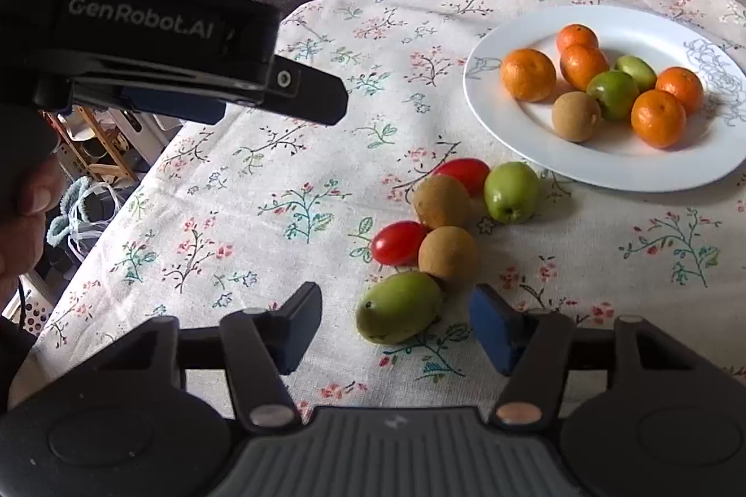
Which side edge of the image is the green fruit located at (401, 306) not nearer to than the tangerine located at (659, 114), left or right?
right

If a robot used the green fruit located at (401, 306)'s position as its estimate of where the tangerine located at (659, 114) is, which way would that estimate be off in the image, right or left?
left

